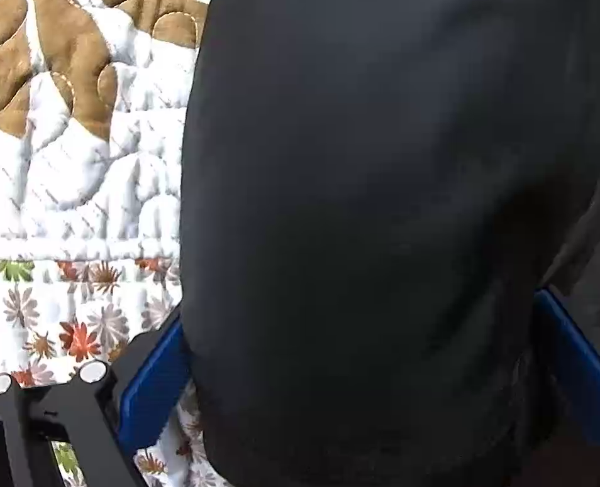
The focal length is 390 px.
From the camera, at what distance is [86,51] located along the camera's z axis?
9.6cm

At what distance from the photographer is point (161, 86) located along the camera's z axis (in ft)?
0.37

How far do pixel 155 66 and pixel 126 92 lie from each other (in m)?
0.01

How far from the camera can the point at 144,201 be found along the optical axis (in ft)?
0.37

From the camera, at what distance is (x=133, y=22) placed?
4.05 inches

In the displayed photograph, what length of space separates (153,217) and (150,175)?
13 millimetres

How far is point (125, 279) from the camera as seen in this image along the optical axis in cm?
11.1

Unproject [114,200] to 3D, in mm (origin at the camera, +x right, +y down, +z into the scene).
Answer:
(-57, -11, 107)

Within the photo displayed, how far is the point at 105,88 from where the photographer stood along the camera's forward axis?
0.10 metres

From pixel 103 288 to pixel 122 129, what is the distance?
0.05 metres

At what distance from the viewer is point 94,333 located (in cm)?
10.5

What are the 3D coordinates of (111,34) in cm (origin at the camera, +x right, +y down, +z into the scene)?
(-6.4, -6.3, 10.0)

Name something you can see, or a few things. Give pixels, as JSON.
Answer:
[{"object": "floral quilt", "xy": [44, 125]}]

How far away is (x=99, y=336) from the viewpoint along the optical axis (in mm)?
106
